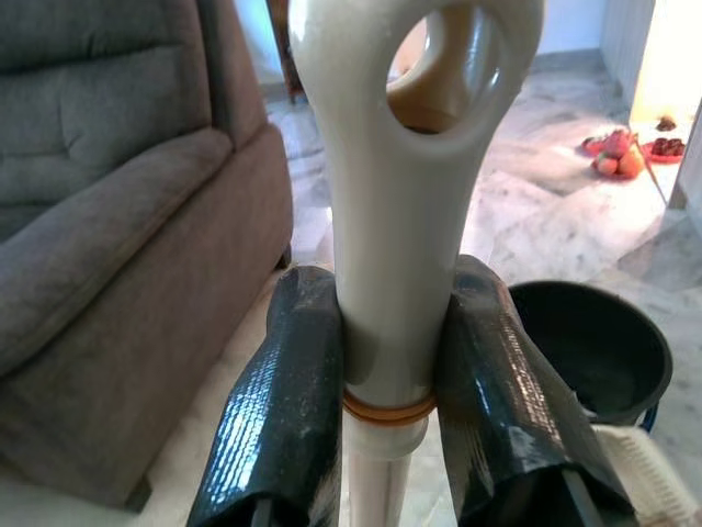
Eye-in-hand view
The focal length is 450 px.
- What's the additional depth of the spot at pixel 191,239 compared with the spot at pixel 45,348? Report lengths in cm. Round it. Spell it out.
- twenty-two centimetres
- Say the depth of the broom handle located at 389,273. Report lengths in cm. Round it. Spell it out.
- seven centimetres
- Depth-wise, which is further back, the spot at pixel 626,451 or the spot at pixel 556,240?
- the spot at pixel 556,240
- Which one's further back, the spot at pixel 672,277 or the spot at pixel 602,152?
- the spot at pixel 602,152
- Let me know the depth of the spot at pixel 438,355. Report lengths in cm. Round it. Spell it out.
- nine centimetres
